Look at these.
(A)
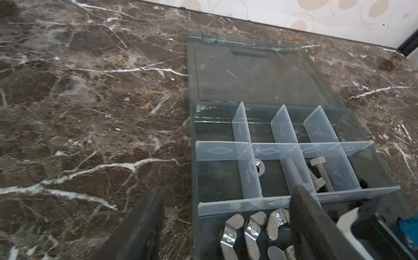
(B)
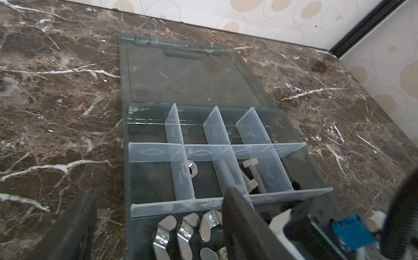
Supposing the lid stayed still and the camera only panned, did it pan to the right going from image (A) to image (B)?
yes
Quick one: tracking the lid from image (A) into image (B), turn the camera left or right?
left
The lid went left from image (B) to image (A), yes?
no
